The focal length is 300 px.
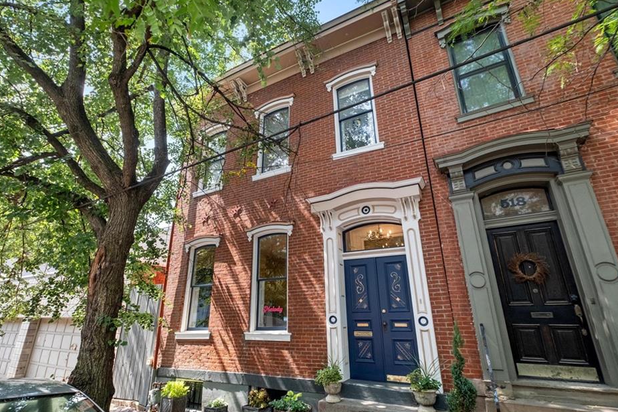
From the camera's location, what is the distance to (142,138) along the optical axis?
30.4 feet

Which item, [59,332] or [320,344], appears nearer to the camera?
[320,344]

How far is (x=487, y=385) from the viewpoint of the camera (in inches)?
177

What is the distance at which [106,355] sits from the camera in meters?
4.87

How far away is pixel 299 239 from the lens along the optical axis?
22.5 feet

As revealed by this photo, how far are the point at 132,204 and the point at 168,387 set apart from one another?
14.3 ft

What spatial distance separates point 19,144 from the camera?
638 cm

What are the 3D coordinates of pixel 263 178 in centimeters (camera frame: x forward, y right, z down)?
(793, -119, -73)

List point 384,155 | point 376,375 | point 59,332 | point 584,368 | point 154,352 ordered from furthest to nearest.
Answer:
point 59,332, point 154,352, point 384,155, point 376,375, point 584,368

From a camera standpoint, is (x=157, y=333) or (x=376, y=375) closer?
(x=376, y=375)

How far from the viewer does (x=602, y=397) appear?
13.2ft

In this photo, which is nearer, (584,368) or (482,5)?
(584,368)

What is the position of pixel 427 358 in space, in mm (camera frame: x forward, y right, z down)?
(5035, 1990, 2556)

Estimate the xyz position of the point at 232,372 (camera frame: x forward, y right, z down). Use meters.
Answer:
(6.66, -1.72, 3.75)

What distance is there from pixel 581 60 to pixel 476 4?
245 centimetres

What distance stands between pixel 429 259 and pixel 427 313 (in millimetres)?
931

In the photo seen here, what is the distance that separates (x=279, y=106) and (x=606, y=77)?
6.76m

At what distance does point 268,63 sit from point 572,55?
5.37 m

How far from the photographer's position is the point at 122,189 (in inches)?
224

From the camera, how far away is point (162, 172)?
6557 millimetres

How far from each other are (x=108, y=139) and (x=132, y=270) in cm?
462

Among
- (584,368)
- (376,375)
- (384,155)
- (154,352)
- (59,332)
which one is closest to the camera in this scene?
(584,368)

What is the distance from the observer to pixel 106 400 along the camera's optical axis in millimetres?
4669
